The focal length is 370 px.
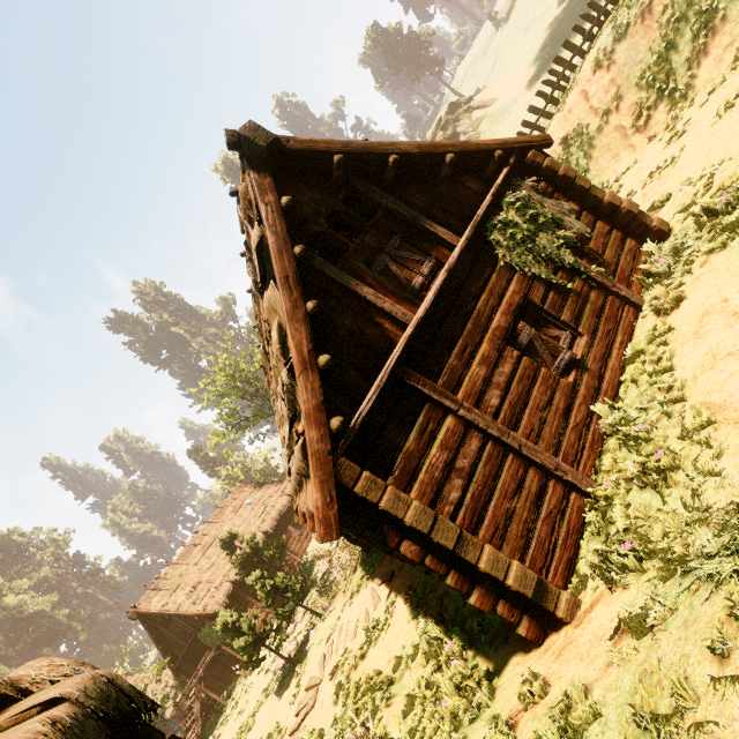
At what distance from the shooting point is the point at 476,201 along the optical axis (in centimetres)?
783

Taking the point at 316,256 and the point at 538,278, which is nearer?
the point at 316,256

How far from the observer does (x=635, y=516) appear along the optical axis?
463 centimetres

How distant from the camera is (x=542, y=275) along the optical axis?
6879mm

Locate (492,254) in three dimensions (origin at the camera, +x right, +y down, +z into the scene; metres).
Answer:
(2.30, -2.15, 6.93)

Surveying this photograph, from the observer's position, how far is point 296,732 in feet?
34.3

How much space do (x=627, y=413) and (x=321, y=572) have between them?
72.8ft

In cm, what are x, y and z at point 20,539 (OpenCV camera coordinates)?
(-6889, 3359, 7288)

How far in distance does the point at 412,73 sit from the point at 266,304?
8598cm

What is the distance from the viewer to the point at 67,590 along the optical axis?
69.8 m

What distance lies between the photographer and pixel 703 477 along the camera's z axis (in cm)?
416

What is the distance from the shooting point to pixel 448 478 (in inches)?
207

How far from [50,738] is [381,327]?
5.48m

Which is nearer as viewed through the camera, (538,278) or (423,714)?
(423,714)

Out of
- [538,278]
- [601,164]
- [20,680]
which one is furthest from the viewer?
[601,164]

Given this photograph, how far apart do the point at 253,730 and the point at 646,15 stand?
94.1ft

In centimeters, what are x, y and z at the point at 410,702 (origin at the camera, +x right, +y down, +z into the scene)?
(68, 553, 613)

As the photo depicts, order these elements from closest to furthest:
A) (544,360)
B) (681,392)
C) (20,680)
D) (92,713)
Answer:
(92,713) < (20,680) < (681,392) < (544,360)

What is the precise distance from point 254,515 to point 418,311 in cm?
2804

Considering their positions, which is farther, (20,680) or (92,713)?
(20,680)

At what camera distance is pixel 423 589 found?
887cm

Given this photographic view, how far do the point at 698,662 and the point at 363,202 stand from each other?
24.8 ft

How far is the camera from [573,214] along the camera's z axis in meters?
7.80
